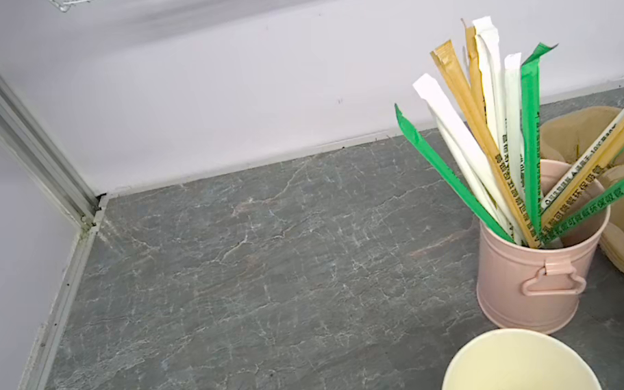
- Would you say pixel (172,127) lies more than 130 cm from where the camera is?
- nope
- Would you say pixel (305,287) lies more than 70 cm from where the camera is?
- nope
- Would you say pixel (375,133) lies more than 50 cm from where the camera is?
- yep
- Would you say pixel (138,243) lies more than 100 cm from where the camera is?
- nope
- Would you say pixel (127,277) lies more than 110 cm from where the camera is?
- nope
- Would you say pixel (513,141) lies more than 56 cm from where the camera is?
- nope
